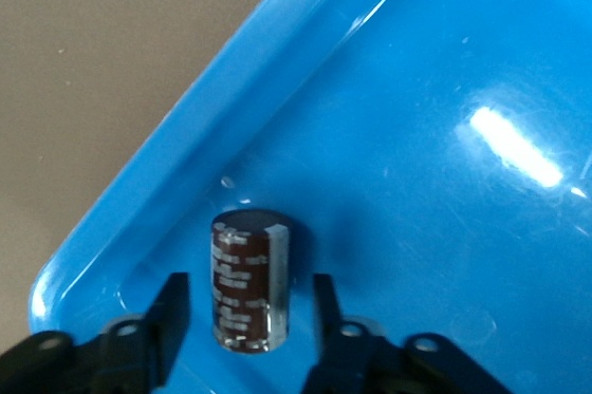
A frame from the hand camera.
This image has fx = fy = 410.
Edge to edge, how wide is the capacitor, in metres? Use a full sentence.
The estimated width of the capacitor is 0.027 m.
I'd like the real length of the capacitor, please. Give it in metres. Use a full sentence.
The actual length of the capacitor is close to 0.051 m.
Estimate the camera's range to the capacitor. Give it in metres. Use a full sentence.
The depth of the capacitor is 0.137 m.
